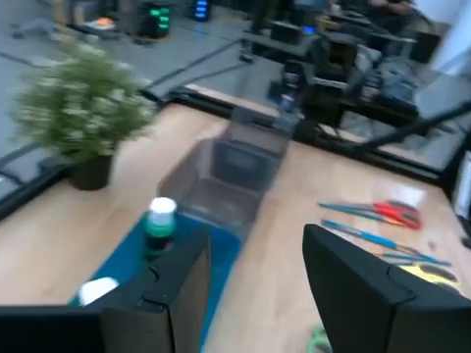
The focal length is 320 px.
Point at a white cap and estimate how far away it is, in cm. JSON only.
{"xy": [163, 206], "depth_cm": 36.1}
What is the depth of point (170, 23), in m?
4.96
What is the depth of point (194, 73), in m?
3.45
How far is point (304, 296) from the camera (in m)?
0.42
